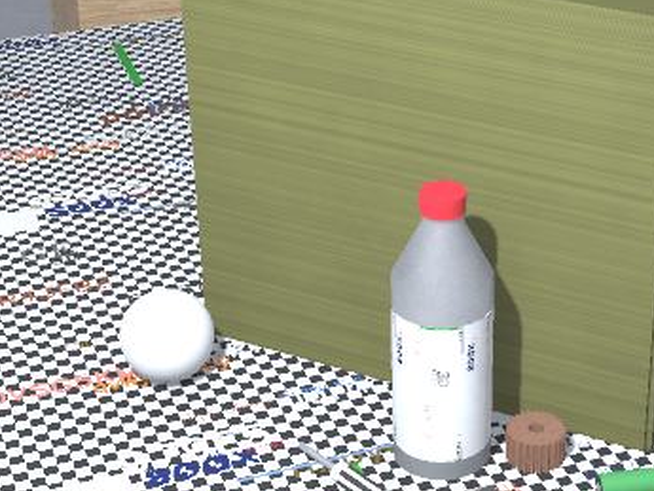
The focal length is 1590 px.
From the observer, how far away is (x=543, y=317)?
1063mm

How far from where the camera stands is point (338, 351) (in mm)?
1168

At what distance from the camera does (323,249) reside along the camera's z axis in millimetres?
1132

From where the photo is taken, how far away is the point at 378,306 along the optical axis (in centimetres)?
113.0

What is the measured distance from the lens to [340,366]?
1.17 m

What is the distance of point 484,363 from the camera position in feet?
3.36

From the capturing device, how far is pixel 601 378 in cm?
106.1

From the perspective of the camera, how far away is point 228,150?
1135 millimetres
